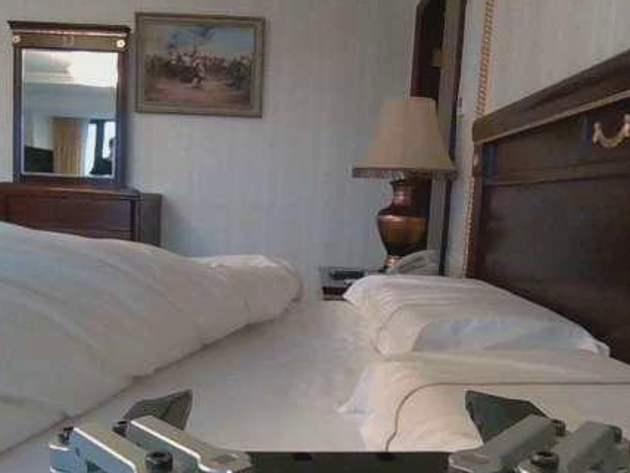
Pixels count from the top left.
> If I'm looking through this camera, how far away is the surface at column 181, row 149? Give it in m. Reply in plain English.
The camera depth at the surface at column 181, row 149 is 3.69 metres.
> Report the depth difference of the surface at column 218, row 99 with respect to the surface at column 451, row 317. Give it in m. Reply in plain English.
Seen from the camera, the surface at column 218, row 99 lies further off than the surface at column 451, row 317 by about 2.53 metres.
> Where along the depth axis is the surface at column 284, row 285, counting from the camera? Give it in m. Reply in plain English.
The surface at column 284, row 285 sits 1.51 metres from the camera.
